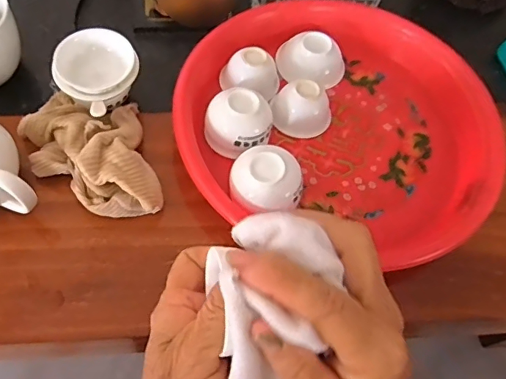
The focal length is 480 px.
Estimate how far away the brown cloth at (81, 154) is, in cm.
37.2
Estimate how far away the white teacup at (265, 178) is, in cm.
35.8
